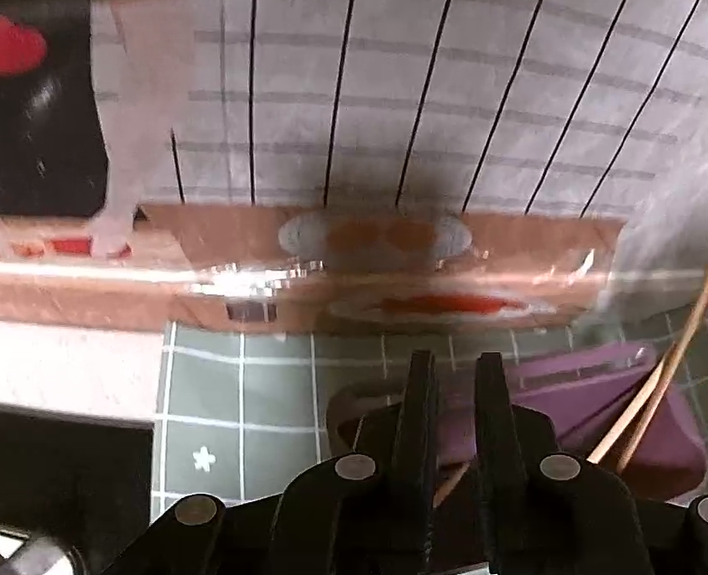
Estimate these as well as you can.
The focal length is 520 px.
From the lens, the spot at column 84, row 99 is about 21.8 cm away.
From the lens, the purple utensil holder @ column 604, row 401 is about 27.0 cm away.
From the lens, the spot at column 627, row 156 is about 26.5 cm away.
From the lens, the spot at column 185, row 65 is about 21.0 cm away.
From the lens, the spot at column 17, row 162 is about 24.3 cm away.
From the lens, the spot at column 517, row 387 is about 24.9 cm away.
